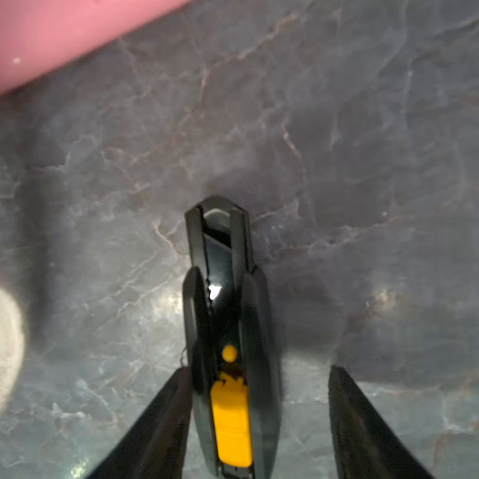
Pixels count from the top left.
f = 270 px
The separation between the fingertips and the art knife at [229, 315] measures 3 cm.
